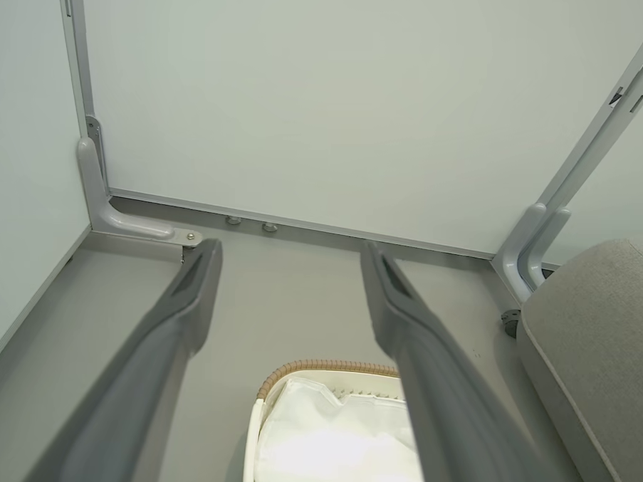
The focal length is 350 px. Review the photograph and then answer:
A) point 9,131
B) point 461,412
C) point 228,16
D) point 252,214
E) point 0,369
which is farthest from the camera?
point 252,214

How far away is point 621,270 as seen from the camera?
56.6 cm

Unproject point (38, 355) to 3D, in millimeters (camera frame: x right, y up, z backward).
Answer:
(-479, -195, -517)

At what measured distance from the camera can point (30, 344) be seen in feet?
1.731

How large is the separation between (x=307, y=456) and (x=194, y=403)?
8.19 inches

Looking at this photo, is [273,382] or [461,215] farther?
[461,215]

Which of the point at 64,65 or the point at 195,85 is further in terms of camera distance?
the point at 195,85

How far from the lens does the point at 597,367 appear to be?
1.785 feet

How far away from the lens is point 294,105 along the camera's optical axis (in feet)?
2.316

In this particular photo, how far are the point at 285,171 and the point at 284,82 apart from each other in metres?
0.186

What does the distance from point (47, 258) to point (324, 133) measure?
574 millimetres

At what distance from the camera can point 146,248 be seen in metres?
0.782

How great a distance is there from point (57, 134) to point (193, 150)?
0.918 feet

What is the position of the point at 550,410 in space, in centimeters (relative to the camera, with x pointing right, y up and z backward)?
(40.7, -30.1, -62.6)

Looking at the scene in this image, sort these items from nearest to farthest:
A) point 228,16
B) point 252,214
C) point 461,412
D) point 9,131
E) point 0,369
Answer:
1. point 461,412
2. point 9,131
3. point 0,369
4. point 228,16
5. point 252,214

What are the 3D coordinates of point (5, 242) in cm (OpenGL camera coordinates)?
(-42.7, 0.0, -41.2)

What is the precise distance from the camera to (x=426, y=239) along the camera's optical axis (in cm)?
92.8

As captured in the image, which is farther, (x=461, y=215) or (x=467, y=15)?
(x=461, y=215)

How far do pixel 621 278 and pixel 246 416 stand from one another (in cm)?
62.7

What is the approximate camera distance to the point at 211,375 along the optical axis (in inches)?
22.88

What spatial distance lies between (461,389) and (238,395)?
57.7 centimetres

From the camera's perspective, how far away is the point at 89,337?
57.1 cm

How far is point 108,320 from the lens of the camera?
61.0 centimetres
